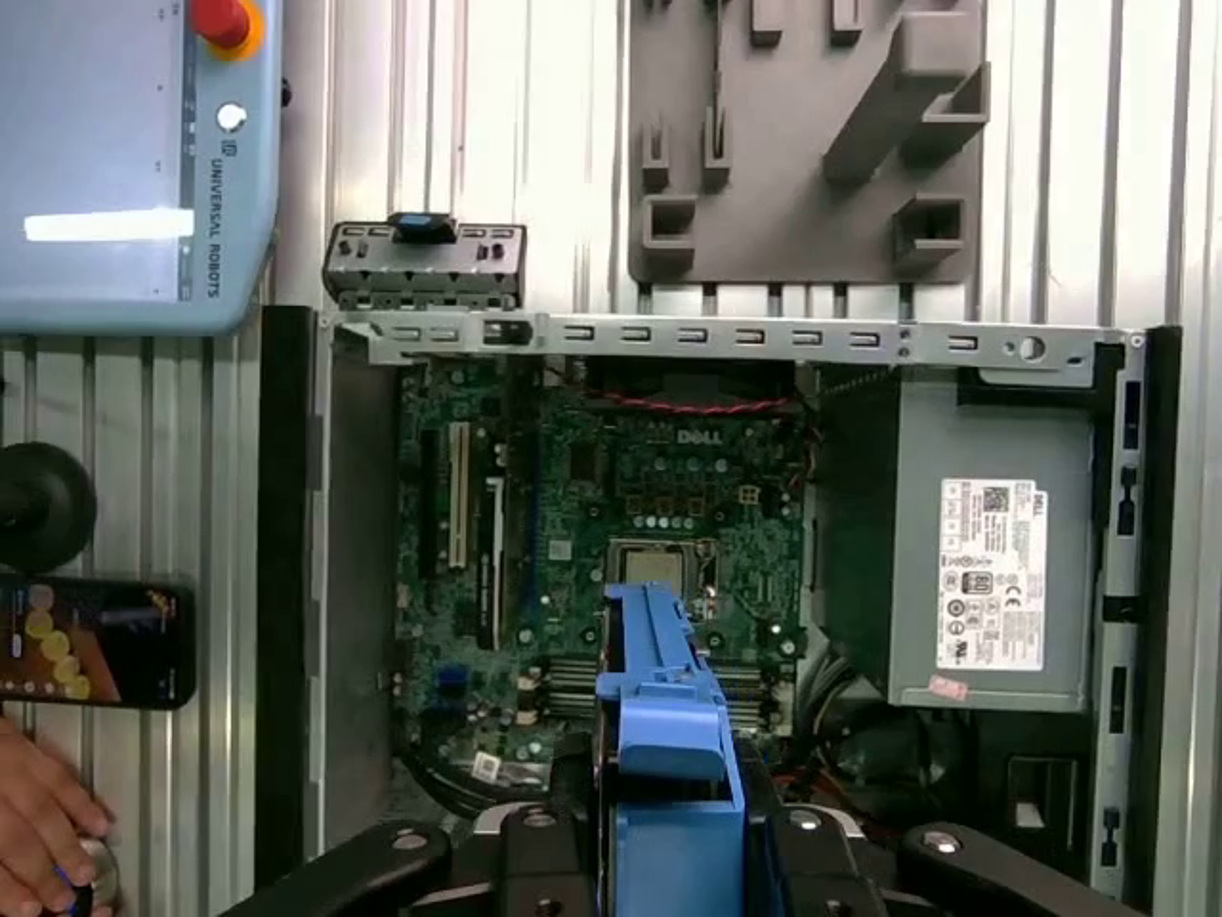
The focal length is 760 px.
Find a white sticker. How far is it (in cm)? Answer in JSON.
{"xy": [995, 520], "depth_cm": 30.3}
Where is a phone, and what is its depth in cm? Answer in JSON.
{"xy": [86, 640], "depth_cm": 47.3}
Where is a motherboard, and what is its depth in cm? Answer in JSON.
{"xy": [558, 478], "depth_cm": 45.2}
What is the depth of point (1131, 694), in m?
0.293
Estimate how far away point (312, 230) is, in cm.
47.2
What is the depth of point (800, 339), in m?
0.290
